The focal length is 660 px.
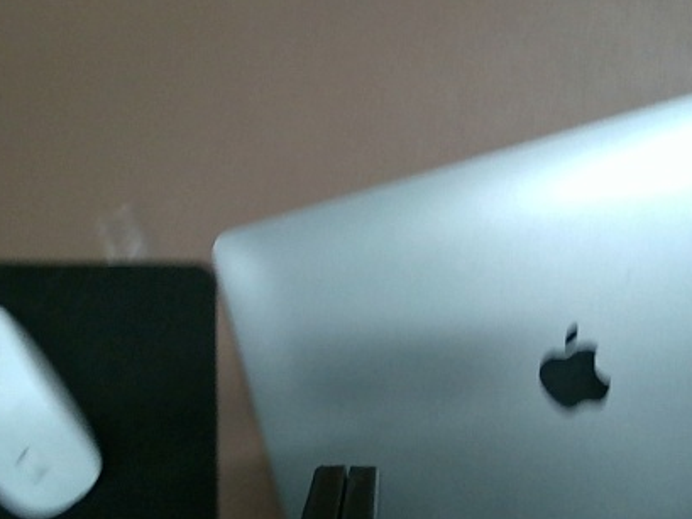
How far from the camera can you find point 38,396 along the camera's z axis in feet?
1.110

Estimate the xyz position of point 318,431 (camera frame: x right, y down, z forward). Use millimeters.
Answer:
(-13, 84, 322)

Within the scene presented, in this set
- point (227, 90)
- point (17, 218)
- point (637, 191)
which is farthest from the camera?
point (17, 218)

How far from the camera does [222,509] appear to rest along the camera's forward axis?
1.117 feet

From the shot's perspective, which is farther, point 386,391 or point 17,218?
point 17,218

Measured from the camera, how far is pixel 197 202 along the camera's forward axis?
339 millimetres

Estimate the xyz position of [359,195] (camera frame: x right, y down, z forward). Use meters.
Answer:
(0.007, -0.031, 0.316)

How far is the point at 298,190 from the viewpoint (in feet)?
1.076

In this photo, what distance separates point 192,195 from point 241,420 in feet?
0.385

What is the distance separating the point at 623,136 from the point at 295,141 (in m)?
0.156

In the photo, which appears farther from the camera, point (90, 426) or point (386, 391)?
point (90, 426)

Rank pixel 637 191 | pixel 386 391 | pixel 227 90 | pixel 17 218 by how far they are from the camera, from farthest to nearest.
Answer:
pixel 17 218, pixel 227 90, pixel 386 391, pixel 637 191

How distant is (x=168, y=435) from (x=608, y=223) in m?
0.243

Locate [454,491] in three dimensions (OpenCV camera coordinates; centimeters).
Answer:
(5.2, 11.0, 30.9)

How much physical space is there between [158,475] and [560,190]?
0.249 metres

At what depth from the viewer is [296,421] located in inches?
12.77

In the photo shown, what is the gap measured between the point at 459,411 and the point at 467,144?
0.127 meters

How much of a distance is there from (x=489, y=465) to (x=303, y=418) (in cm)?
9.2

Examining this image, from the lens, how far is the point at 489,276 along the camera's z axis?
0.994 feet

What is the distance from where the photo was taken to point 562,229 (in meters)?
0.296

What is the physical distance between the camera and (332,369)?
0.320 meters

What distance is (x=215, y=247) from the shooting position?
33.1 centimetres

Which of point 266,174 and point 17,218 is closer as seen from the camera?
point 266,174
